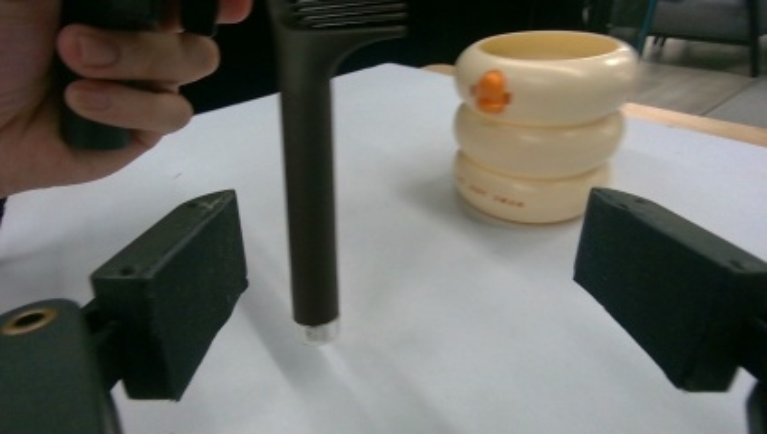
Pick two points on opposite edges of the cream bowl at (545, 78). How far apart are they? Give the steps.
Real span ≈ 9.7 cm
Edge pixels: (454, 78), (635, 78)
Span in pixels = 635 - 454 = 181 px
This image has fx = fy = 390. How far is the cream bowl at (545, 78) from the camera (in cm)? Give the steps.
Distance = focal length · real span / span in pixels = 390 · 9.7 / 181 = 20.9 cm
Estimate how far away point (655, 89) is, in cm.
242.0
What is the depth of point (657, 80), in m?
2.538
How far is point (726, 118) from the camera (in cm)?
198.1
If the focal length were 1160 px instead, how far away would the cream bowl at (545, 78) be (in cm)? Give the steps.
Distance = focal length · real span / span in pixels = 1160 · 9.7 / 181 = 62.2 cm
